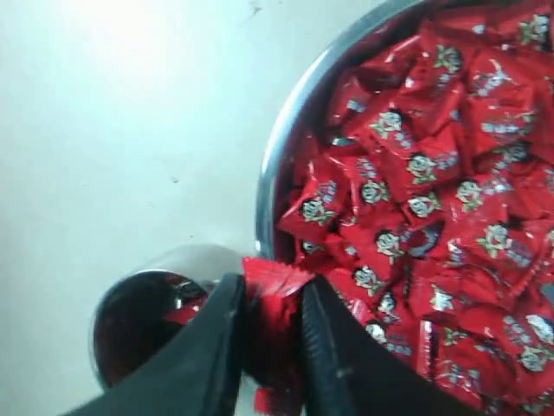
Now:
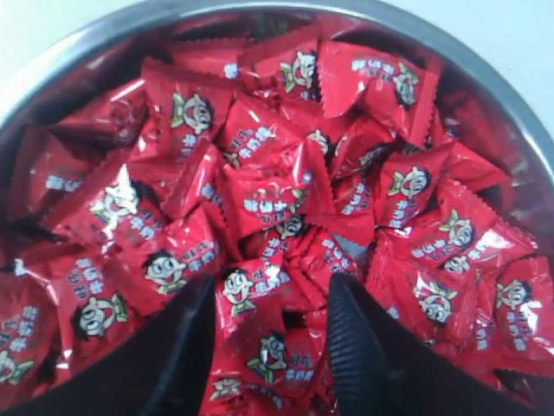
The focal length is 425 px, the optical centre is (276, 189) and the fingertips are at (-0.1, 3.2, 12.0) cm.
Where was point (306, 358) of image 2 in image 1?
[524, 249]
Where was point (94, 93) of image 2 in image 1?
[382, 47]
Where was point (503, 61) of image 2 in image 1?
out of view
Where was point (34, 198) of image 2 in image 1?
[340, 113]
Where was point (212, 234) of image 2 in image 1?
[455, 146]
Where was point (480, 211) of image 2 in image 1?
out of view
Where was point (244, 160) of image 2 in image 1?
[482, 97]
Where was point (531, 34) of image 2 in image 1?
out of view
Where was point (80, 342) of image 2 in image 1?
[361, 205]
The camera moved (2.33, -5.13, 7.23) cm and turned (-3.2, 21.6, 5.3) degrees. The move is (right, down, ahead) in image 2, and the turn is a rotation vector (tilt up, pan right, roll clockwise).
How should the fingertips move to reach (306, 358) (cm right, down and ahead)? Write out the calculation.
Match in image 1: (524, 249)
Lens distortion: small
Without the rotation = (524, 249) rotated by (3.2, -21.6, -5.3) degrees = (343, 205)
Parallax in y = 205 - 358 = -153 px
Pixels from centre = 205 - 189 = 16 px
Depth = (focal length * move down - pixels from centre * move ahead) / parallax = (425 * (-5.13) - 16 * 7.23) / (-153) = (-2180.25 - 115.68) / (-153) = -2295.93 / (-153) = 15.0 cm
Right of the camera = (x - centre x) * depth / focal length = (306 - 276) * 15.0 / 425 = 1.1 cm
Down from the camera = (y - centre y) * depth / focal length = (358 - 189) * 15.0 / 425 = 6.0 cm
From the fingertips = (right, down, depth) - fingertips = (1.1, 6.0, 15.0) - (-0.1, 3.2, 12.0) = (1.2, 2.8, 3.0) cm
Between the fingers? no
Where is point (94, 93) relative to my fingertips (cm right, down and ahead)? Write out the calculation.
Match in image 1: (382, 47)
Lens distortion: small
Without the rotation = (382, 47) rotated by (3.2, -21.6, -5.3) degrees = (205, 21)
Parallax in x = 205 - 94 = 111 px
Pixels from centre = 205 - 276 = -71 px
Depth = (focal length * move right - pixels from centre * move ahead) / parallax = (425 * 2.33 - (-71) * 7.23) / 111 = (990.25 - (-513.33)) / 111 = 1503.58 / 111 = 13.5 cm
Right of the camera = (x - centre x) * depth / focal length = (94 - 276) * 13.5 / 425 = -5.8 cm
Down from the camera = (y - centre y) * depth / focal length = (93 - 189) * 13.5 / 425 = -3.0 cm
From the fingertips = (right, down, depth) - fingertips = (-5.8, -3.0, 13.5) - (-0.1, 3.2, 12.0) = (-5.7, -6.2, 1.5) cm
Between the fingers? no
